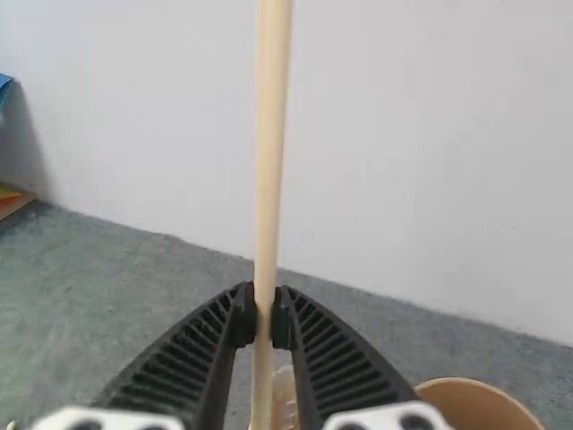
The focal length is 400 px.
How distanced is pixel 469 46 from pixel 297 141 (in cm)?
18.3

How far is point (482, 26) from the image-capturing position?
0.335m

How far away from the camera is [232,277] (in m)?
0.509

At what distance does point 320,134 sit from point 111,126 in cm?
26.7

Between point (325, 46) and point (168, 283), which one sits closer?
point (325, 46)

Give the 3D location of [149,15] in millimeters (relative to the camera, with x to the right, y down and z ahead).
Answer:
(-149, -204, 415)

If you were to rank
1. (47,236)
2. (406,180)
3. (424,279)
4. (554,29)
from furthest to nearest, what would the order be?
(47,236)
(424,279)
(406,180)
(554,29)

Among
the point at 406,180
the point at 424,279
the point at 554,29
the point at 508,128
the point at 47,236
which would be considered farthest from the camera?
the point at 47,236

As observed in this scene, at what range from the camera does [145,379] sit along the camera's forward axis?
0.085 m

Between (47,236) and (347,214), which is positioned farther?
(47,236)

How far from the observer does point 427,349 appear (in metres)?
0.442

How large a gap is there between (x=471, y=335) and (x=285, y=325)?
0.412 metres

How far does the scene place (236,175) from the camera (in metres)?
0.482

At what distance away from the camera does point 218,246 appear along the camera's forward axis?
550 millimetres

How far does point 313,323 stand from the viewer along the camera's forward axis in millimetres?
109

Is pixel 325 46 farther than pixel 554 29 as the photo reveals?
Yes

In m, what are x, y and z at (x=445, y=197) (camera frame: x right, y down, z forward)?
(0.155, -0.019, 0.419)

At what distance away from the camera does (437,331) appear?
0.463 metres

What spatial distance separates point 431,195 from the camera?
1.384 ft

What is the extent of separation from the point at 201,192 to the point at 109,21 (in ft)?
0.687

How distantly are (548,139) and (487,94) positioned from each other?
0.069 m

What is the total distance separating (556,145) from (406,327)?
9.51 inches

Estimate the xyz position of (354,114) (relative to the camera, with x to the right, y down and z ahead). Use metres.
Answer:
(0.059, -0.101, 0.403)
